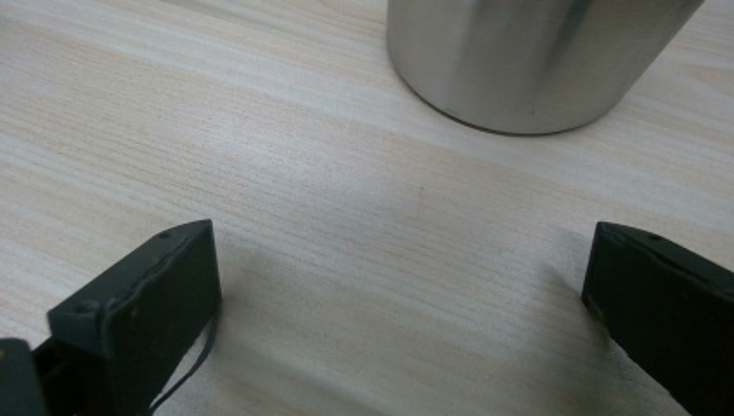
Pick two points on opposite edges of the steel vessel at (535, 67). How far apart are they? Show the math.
Actual size: about 7.5 cm
Edges: (393, 67), (648, 67)
Apparent size = 648 - 393 = 255 px
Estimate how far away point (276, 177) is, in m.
0.115
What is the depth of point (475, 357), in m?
0.091
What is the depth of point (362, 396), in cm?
8.7
